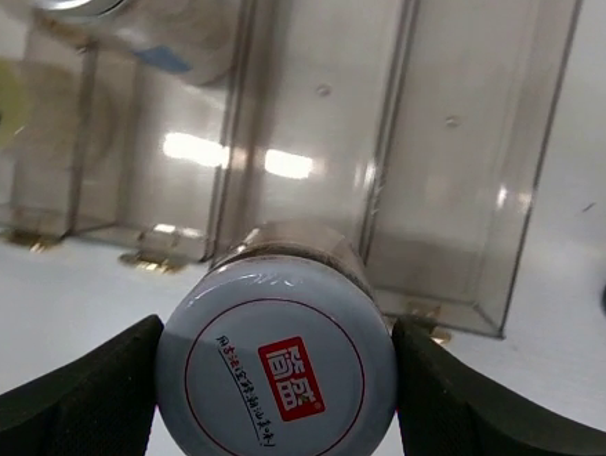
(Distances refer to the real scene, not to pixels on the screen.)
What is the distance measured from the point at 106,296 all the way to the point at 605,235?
320 mm

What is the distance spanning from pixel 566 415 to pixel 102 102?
353 mm

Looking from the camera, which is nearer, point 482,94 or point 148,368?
point 148,368

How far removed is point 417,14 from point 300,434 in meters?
0.276

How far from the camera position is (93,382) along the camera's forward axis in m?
0.097

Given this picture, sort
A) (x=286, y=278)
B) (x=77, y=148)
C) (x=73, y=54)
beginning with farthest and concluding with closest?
(x=73, y=54), (x=77, y=148), (x=286, y=278)

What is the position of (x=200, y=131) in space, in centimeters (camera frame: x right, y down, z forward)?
(-6.5, -6.0, 34.6)

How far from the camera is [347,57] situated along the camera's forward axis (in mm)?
334

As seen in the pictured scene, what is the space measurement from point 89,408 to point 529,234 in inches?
11.73

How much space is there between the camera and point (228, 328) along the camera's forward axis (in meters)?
0.123

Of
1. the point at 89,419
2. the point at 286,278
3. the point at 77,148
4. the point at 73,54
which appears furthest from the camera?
the point at 73,54

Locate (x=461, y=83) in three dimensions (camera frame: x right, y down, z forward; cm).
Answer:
(9.5, -8.6, 32.9)

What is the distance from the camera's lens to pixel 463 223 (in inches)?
13.21

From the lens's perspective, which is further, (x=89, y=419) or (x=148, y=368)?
(x=148, y=368)

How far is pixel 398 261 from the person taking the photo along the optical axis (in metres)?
0.341

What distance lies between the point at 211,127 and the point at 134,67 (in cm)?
6.2

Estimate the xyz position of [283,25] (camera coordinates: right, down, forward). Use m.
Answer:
(-0.012, -0.123, 0.335)

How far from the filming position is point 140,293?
0.358 m

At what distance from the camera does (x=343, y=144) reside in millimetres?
338

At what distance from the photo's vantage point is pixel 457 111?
0.330 metres

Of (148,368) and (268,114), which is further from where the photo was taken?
(268,114)

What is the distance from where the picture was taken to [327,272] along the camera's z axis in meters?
0.124

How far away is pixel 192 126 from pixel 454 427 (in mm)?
293
